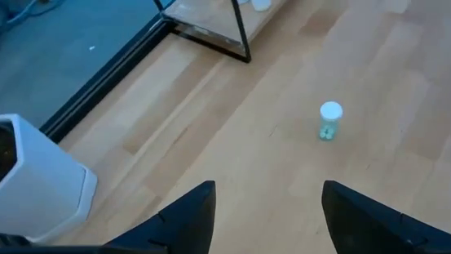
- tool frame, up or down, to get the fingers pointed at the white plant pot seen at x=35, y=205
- Shift down.
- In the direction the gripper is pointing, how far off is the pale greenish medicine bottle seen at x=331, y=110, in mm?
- Approx. 231 mm.
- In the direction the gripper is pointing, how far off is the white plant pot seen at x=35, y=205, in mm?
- Approx. 178 mm.
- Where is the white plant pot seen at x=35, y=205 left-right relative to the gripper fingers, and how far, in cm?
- Around 26.5 cm to the left.
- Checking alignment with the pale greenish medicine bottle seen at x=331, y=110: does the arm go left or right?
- Right.
